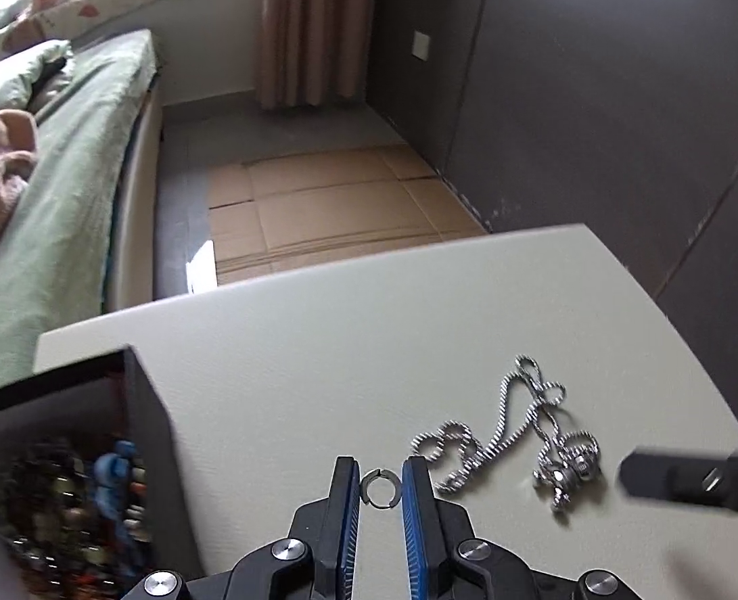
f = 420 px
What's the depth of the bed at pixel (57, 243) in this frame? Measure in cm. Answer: 29.6
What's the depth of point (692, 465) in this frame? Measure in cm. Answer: 9.7
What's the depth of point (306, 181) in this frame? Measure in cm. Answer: 116.4
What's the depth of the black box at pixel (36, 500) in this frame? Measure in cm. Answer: 12.1
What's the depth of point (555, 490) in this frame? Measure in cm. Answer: 17.7
